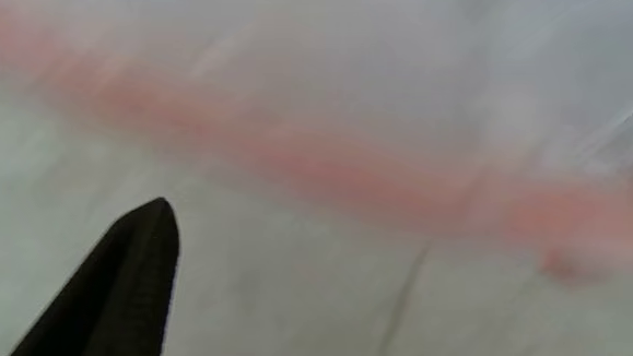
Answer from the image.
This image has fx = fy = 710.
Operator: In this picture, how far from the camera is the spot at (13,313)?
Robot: 45.3 centimeters
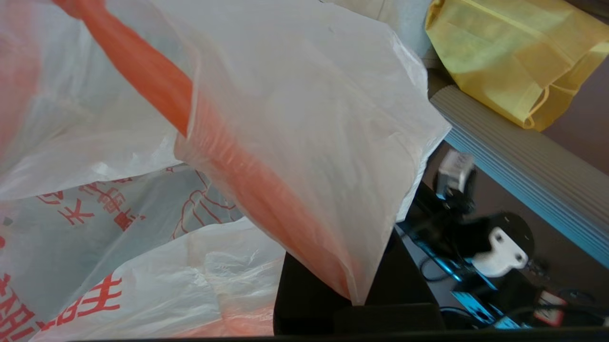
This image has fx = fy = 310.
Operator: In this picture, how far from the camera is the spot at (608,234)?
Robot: 57.6 centimeters
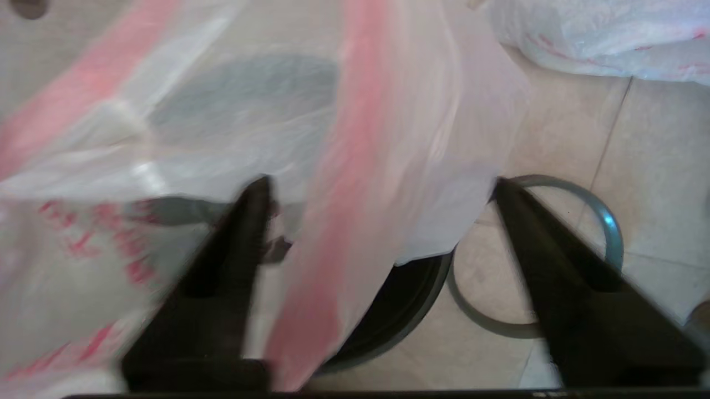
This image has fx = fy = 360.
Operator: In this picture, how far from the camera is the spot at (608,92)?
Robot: 47.1 centimeters
